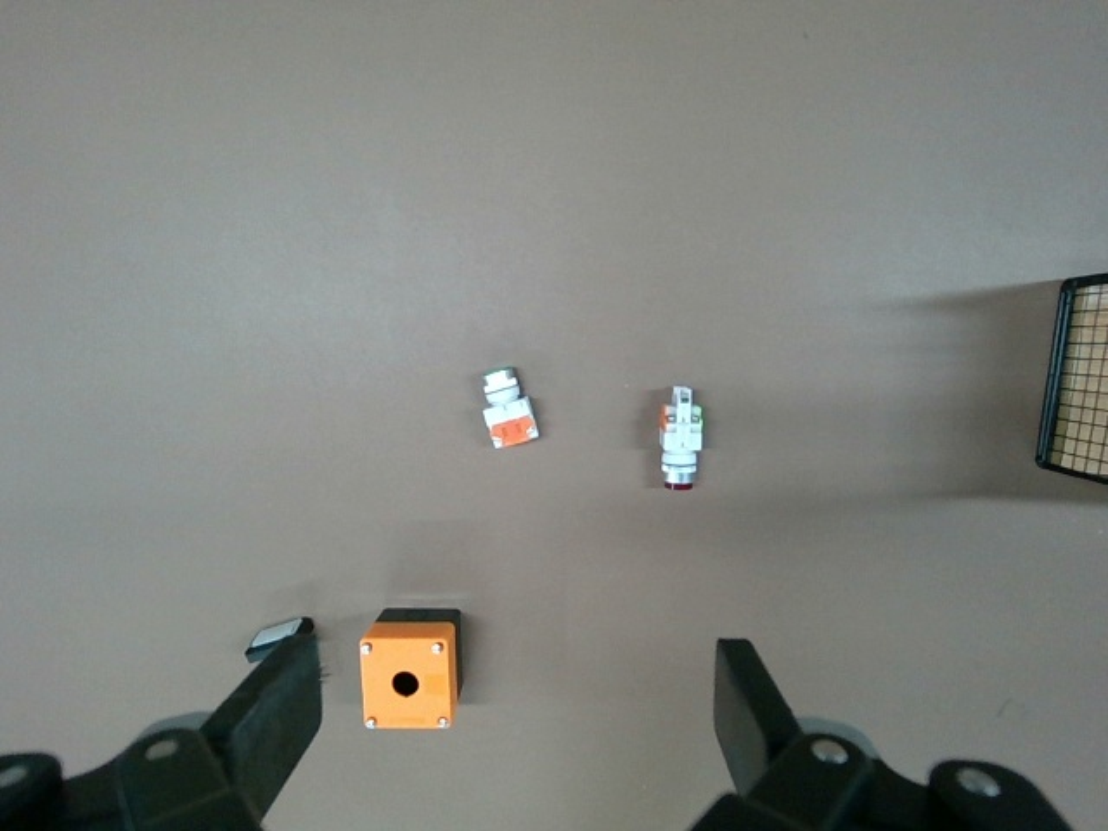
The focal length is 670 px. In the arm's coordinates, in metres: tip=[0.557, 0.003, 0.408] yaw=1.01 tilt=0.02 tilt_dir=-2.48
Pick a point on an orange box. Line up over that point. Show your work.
Orange box: at (412, 644)
Spot straight below the gripper: (559, 457)
Error right in the image ≈ -0.118 m
Error up in the image ≈ -0.143 m
Image right, in the arm's axes = (cos(yaw), sin(yaw)) = (cos(1.01), sin(1.01)) = (0.532, 0.847)
Image up, in the arm's axes = (-sin(yaw), cos(yaw)) = (-0.847, 0.532)
Move = error right × image right + error up × image up = -0.118 × (0.532, 0.847) + (-0.143) × (-0.847, 0.532) = (0.058, -0.176) m
New position = tip + move = (0.557, 0.003) + (0.058, -0.176) = (0.615, -0.173) m
Distance to move = √(0.058² + (-0.176)²) = 0.185 m
Lined up already (within 0.02 m)? 0.185 ≥ 0.02, so no
